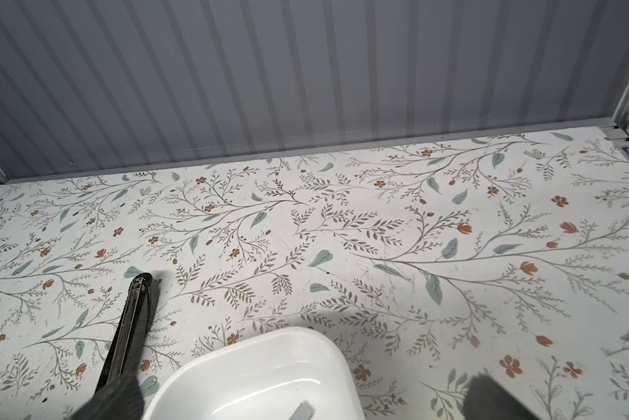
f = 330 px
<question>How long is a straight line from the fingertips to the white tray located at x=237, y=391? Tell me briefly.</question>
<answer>The white tray located at x=237, y=391 is located 242 millimetres from the end effector's fingertips.</answer>
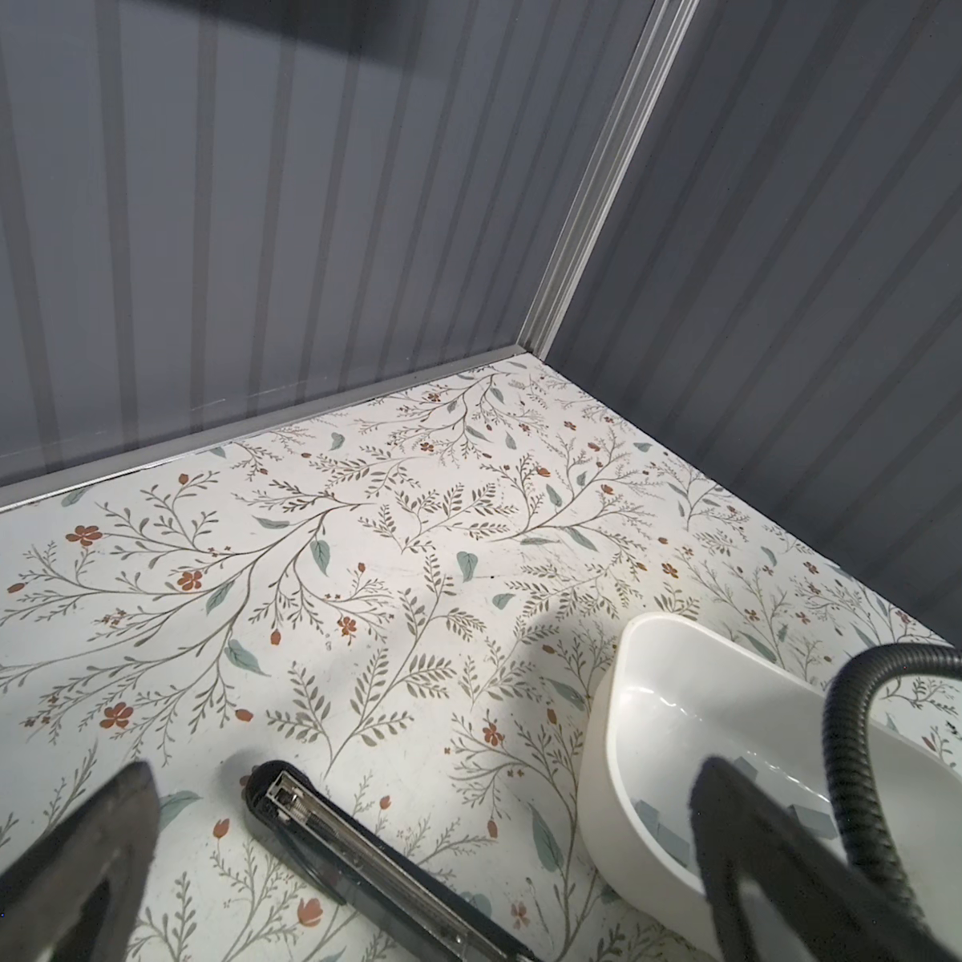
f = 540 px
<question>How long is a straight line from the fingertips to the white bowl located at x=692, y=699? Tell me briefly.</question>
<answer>The white bowl located at x=692, y=699 is located 359 millimetres from the end effector's fingertips.</answer>
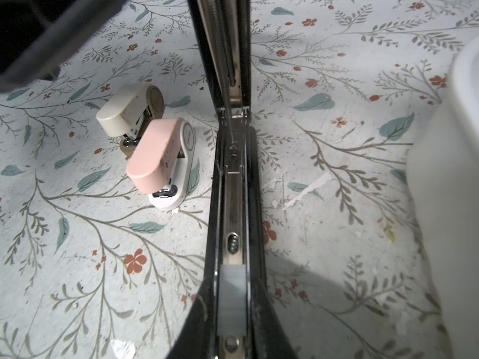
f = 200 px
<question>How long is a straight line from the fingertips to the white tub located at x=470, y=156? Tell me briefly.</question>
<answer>The white tub located at x=470, y=156 is located 105 millimetres from the end effector's fingertips.</answer>
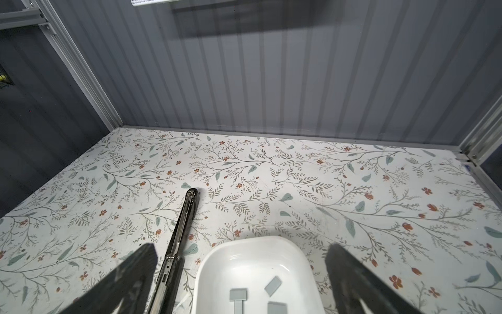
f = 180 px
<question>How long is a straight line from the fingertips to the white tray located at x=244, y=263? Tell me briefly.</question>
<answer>The white tray located at x=244, y=263 is located 246 millimetres from the end effector's fingertips.</answer>
